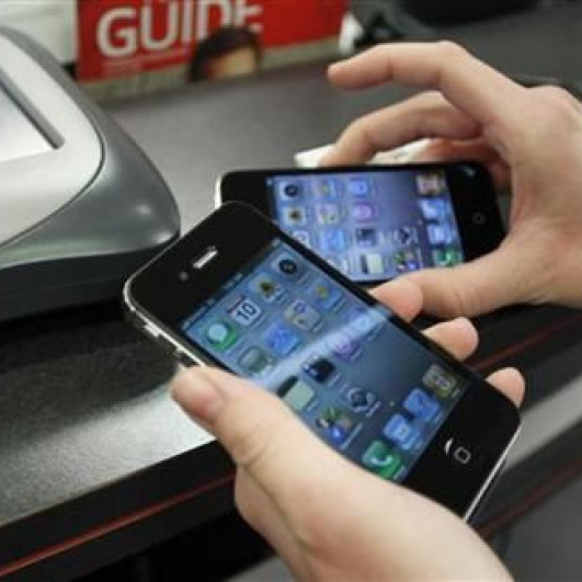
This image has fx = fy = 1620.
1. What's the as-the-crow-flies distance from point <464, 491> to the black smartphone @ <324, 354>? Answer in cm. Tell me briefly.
Around 5.3cm, point to point.
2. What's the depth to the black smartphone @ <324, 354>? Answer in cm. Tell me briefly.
Roughly 44.0cm from the viewpoint.
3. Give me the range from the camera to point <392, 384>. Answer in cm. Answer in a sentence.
I'd say 44.3cm.
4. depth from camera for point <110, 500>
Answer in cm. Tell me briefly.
Depth: 42.1cm.
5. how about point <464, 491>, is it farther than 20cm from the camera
Yep.
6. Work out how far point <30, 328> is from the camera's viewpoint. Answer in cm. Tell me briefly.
Maybe 45.5cm.
